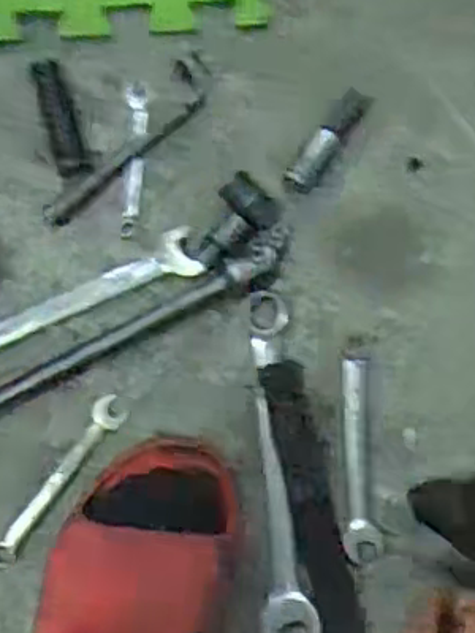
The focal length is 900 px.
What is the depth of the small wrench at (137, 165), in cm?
61.2
